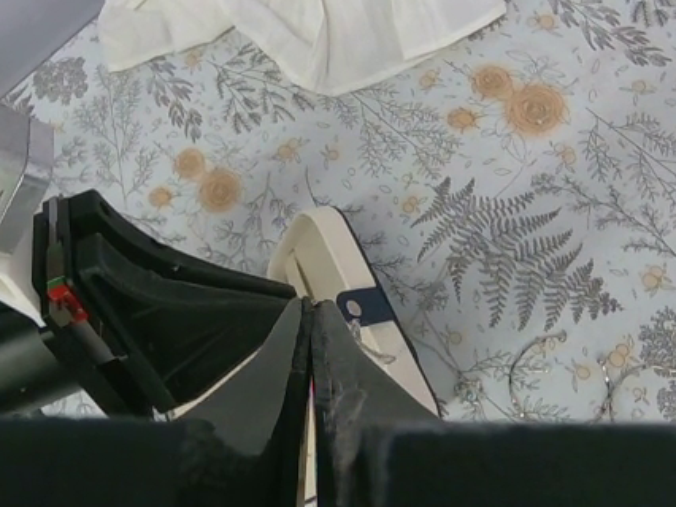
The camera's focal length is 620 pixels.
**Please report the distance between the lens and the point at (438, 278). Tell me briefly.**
The depth of the point at (438, 278) is 469 mm.

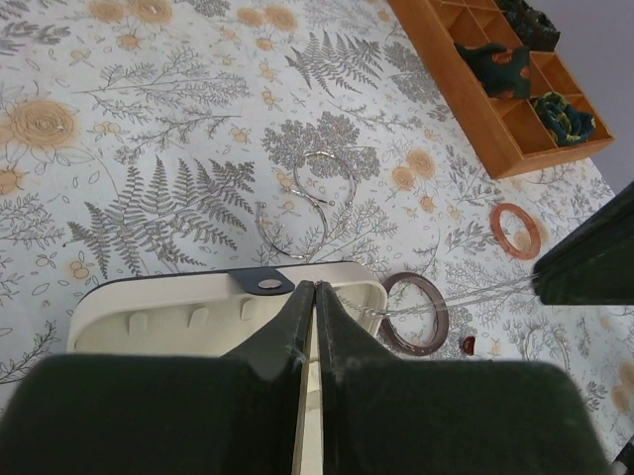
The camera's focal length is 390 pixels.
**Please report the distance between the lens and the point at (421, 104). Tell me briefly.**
The depth of the point at (421, 104) is 497 mm.

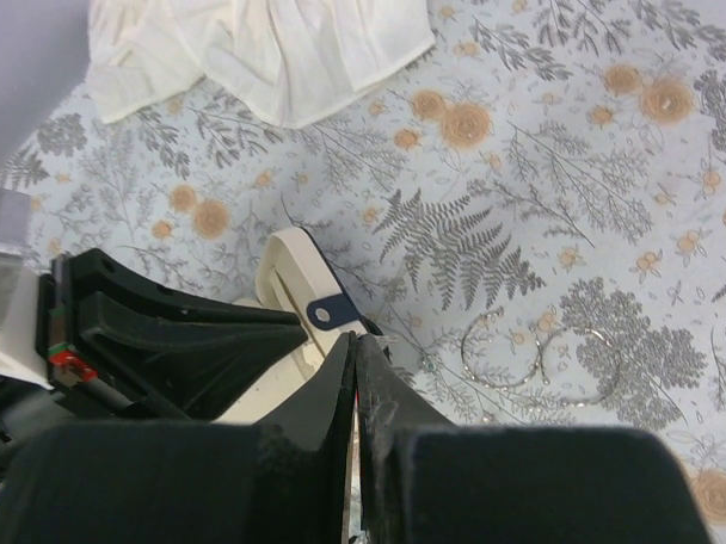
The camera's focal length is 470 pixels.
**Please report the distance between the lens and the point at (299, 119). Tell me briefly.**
The depth of the point at (299, 119) is 468 mm.

